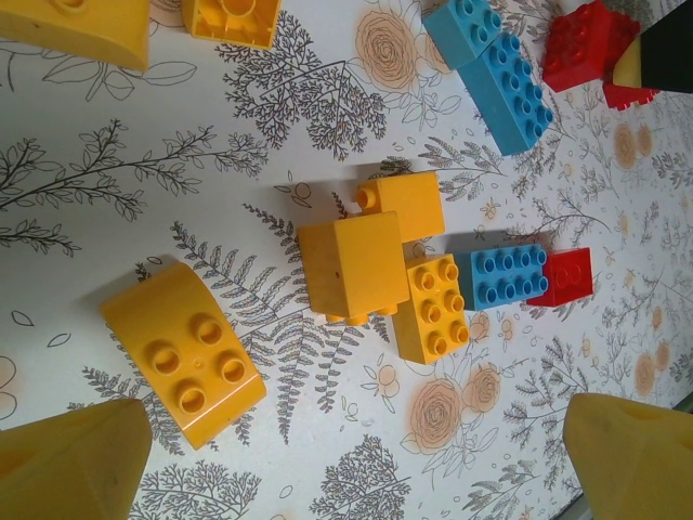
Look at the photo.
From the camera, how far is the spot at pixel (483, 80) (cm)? Around 23.8 centimeters.
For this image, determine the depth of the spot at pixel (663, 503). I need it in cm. Around 6.7 centimeters.
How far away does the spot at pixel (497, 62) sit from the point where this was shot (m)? Around 0.231 meters.
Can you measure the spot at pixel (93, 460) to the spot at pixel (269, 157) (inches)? Around 5.2 inches.
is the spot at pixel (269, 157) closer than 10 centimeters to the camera No.
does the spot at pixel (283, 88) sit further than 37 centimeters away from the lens No.
